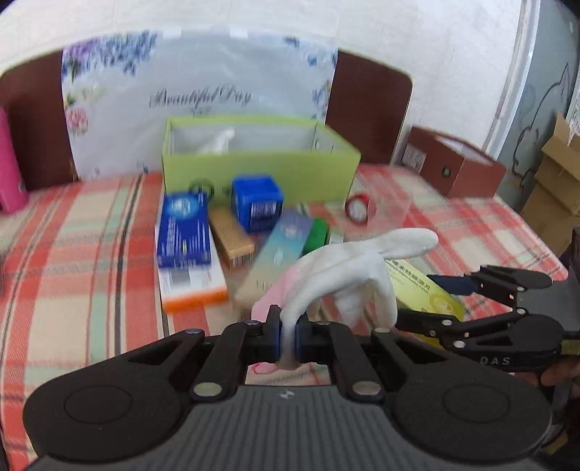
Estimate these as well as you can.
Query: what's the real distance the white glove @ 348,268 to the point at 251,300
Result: 4.7 inches
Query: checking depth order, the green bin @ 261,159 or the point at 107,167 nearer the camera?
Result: the green bin @ 261,159
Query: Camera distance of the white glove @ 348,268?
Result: 5.1 inches
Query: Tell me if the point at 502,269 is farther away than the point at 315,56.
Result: no
